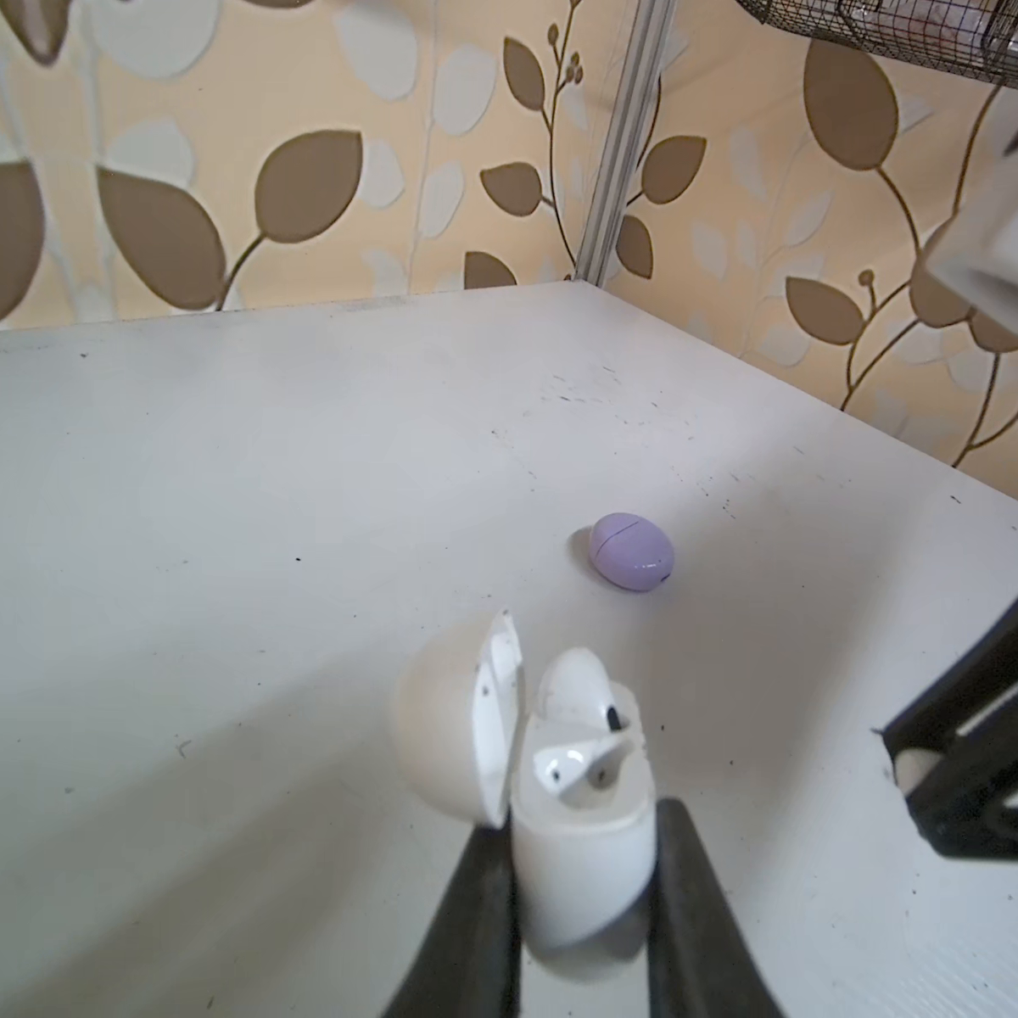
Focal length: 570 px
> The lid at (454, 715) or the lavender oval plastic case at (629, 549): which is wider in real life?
the lavender oval plastic case
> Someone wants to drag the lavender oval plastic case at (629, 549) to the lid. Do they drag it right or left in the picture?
left
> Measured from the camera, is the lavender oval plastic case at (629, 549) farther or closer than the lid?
farther
